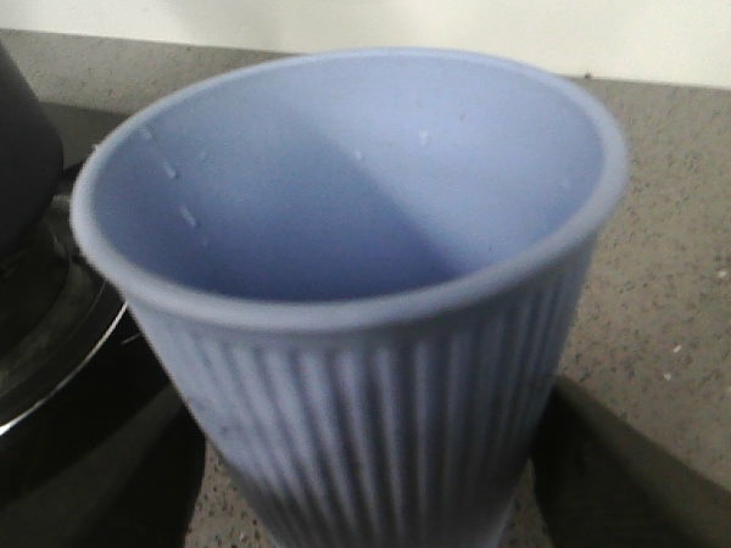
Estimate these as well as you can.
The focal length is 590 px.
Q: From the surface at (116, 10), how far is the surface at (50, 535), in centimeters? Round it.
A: 52
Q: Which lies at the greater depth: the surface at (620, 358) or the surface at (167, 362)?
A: surface at (620, 358)
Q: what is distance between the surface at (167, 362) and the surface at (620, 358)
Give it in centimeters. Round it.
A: 20
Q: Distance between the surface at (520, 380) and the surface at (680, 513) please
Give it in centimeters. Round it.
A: 2
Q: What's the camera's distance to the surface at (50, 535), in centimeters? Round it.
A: 7
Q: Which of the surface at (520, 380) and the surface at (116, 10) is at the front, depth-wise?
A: surface at (520, 380)
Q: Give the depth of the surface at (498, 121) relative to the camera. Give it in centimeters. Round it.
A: 11
